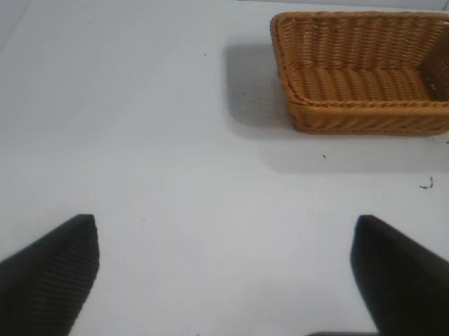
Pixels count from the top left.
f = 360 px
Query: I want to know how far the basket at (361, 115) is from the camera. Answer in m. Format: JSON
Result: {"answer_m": 0.379}
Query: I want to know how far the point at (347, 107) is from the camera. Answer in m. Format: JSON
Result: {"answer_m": 0.367}
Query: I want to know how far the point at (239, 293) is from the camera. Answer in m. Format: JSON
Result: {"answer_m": 0.325}
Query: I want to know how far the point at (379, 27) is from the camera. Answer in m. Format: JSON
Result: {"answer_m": 0.464}
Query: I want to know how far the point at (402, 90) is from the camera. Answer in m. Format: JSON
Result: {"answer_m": 0.479}
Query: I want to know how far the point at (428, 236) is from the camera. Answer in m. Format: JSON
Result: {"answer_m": 0.363}
